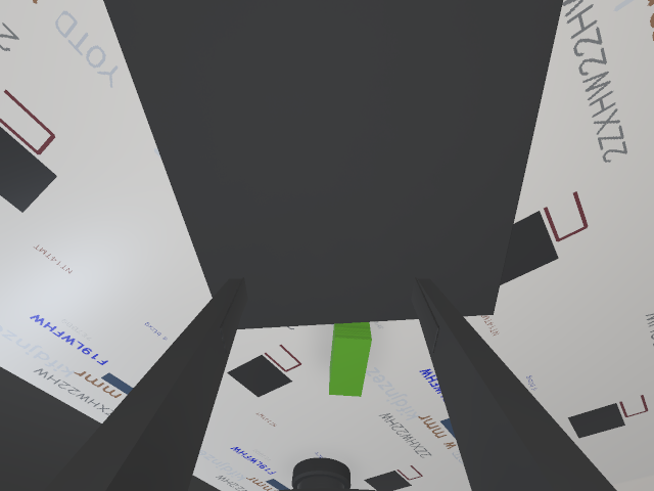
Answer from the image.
The camera is separated from the block at [349, 358] by 0.287m.
The camera depth at the box at [342, 143] is 0.154m.
The box at [342, 143] and the block at [349, 358] are 0.212m apart.
The camera depth at the spot at [512, 154] is 0.154m.
The camera depth at the spot at [56, 460] is 1.687m.
